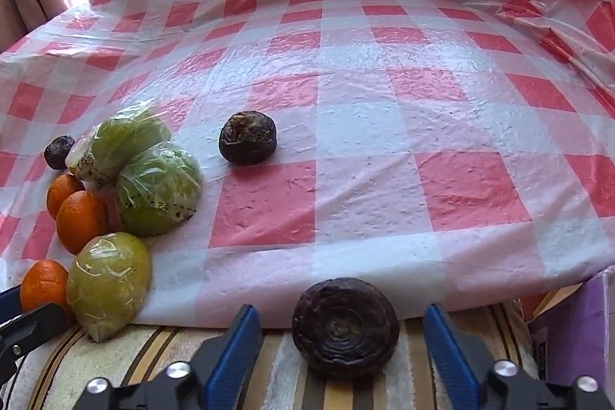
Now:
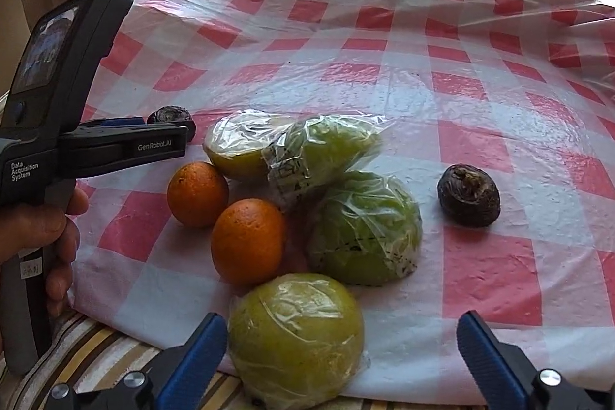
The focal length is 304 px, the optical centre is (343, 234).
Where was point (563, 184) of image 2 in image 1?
[380, 100]
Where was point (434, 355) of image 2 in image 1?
[198, 281]
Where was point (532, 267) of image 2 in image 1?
[310, 186]
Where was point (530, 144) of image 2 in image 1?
[350, 73]
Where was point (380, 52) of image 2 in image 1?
[234, 34]
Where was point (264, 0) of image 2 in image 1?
[144, 16]
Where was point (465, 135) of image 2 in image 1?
[276, 85]
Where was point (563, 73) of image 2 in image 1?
[437, 2]
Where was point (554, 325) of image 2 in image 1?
[332, 239]
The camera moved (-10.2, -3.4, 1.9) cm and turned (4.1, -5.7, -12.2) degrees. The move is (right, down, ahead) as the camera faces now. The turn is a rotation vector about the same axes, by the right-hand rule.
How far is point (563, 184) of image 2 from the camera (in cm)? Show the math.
Same point in image 1: (380, 100)
Lens distortion: too large to triangulate
Depth ≈ 18.4 cm
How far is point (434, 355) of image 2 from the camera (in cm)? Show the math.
Same point in image 1: (198, 281)
Lens distortion: too large to triangulate
Depth ≈ 12.2 cm
